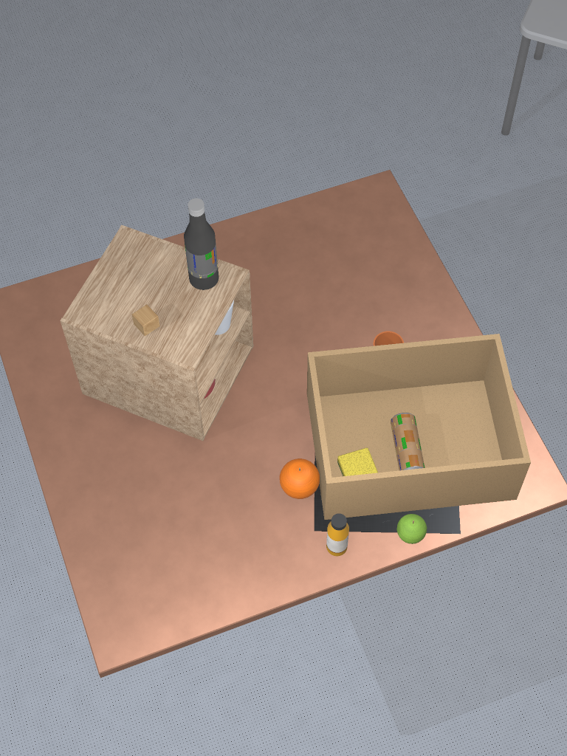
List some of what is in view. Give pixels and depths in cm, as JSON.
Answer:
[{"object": "can", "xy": [407, 441], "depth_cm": 244.4}]

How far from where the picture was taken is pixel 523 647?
10.034 ft

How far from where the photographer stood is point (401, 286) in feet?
8.905

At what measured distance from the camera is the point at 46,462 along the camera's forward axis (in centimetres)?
248.8

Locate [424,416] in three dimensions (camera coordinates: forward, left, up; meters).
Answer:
(2.535, -0.304, -0.082)

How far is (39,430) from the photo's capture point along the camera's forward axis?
2.528 metres

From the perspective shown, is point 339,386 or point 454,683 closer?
point 339,386

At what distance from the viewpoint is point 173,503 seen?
2438 millimetres

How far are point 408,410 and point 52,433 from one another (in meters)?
0.765

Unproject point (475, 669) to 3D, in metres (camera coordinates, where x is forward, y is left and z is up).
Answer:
(3.029, -0.492, -0.750)

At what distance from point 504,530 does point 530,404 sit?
41.2cm

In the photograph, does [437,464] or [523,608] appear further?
[523,608]

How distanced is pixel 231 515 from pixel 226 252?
0.674 m

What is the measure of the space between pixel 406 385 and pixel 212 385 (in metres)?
0.420

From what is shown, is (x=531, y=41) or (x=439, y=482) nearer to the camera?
(x=439, y=482)

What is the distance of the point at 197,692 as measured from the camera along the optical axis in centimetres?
300.3

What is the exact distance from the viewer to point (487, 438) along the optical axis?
2506 millimetres

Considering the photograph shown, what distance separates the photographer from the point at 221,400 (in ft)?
8.382
